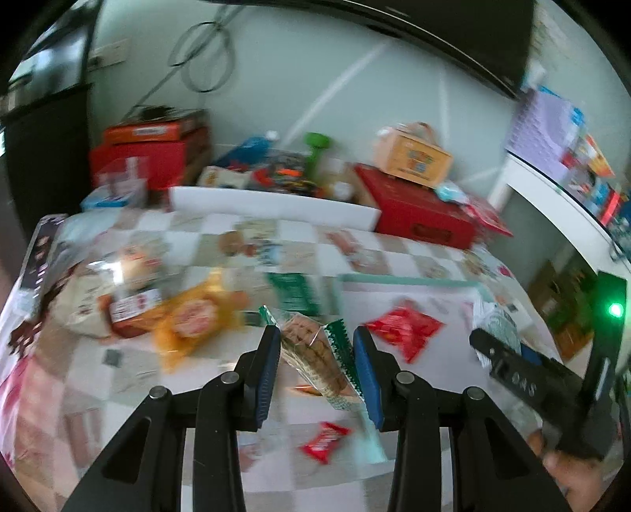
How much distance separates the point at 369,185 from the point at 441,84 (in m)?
0.445

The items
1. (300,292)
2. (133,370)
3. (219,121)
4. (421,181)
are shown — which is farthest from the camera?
(421,181)

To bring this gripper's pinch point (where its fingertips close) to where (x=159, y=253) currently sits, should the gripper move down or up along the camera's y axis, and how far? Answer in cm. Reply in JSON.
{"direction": "up", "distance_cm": 6.1}

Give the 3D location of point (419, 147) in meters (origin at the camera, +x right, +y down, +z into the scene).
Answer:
(0.294, -0.349, 0.572)

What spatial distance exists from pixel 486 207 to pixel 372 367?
86.7cm

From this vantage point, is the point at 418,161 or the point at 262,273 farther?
the point at 418,161

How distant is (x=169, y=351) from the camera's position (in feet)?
0.621

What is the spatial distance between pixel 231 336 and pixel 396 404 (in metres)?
0.213

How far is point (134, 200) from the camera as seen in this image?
16.18 inches

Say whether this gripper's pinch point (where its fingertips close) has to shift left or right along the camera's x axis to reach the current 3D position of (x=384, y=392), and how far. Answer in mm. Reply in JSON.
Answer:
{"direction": "right", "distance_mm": 25}

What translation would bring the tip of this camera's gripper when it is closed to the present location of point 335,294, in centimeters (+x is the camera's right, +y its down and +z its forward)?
(2.7, -0.5, 17.0)

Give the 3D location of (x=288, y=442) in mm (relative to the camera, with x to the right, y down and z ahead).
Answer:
(-23, 155, 179)

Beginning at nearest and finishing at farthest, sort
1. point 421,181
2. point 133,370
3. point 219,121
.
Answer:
point 133,370, point 219,121, point 421,181

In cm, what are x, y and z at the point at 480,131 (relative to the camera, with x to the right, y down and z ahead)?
(59.3, -50.0, 60.8)

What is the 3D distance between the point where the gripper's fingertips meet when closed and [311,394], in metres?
0.122

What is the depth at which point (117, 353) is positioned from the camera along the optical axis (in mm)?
186

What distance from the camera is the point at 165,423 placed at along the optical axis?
57 mm

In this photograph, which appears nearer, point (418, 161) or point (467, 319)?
point (467, 319)

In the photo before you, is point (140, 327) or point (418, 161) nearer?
point (140, 327)

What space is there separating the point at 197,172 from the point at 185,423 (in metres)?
0.585

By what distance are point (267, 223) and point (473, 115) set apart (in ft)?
2.597

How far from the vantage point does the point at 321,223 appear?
46.5 cm

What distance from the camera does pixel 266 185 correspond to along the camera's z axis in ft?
1.766

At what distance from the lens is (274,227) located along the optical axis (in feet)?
1.286

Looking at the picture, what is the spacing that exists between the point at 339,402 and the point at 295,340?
4.4cm

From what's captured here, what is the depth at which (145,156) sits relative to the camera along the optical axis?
41.4 centimetres

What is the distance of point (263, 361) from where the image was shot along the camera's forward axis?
0.300 ft
